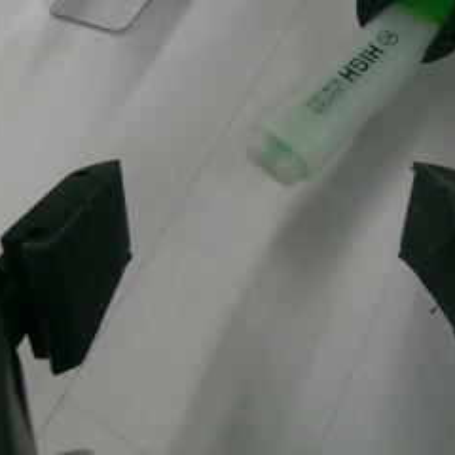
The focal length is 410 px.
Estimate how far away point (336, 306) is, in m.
0.156
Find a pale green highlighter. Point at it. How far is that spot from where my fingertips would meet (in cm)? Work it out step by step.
Where the fingertips would meet: at (257, 209), depth ≈ 10.8 cm
Pale green highlighter: at (317, 118), depth ≈ 13.1 cm
Ahead = object depth - fingertip depth = 13.1 - 10.8 = 2.3 cm
Right of the fingertips ≈ 2.0 cm
Down from the fingertips ≈ -3.0 cm
Straight-line distance = √(ahead² + right² + down²) = √(2.3² + 2.0² + (-3.0)²) = 4.3 cm
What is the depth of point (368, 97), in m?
0.136
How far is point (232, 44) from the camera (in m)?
0.211
